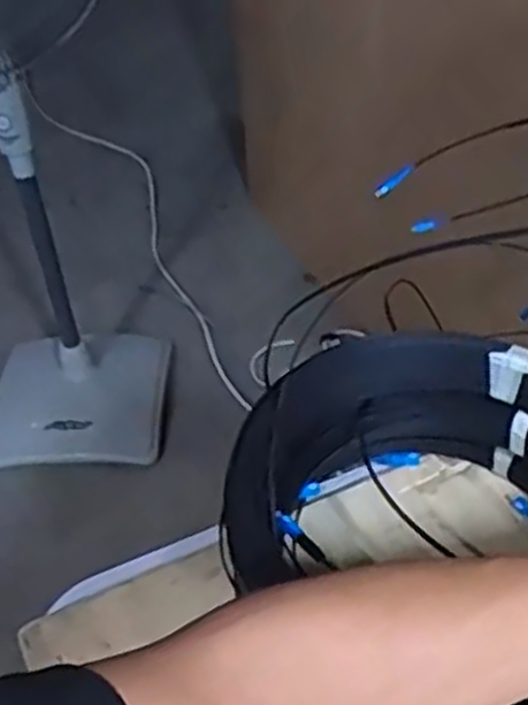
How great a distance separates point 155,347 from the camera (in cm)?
206.0

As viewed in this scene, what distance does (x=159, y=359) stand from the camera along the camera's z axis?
201.2cm

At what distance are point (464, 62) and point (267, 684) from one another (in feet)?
6.105

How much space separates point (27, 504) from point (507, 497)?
1303mm

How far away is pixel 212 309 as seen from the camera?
88.85 inches

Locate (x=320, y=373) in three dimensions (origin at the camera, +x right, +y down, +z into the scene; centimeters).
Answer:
(4.5, 1.8, 67.1)

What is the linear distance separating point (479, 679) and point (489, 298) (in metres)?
1.319

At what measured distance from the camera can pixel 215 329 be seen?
2234mm

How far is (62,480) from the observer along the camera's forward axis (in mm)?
1822

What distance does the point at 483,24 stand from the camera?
6.084 feet

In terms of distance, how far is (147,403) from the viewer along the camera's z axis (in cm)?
187.5

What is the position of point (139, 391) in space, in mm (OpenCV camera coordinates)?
(-267, 92, 1894)

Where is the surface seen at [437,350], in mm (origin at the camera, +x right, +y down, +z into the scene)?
(141, 0, 694)

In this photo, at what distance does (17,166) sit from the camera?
1.611 metres

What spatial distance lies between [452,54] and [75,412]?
114.1 cm

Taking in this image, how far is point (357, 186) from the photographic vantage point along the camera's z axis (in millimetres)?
2306
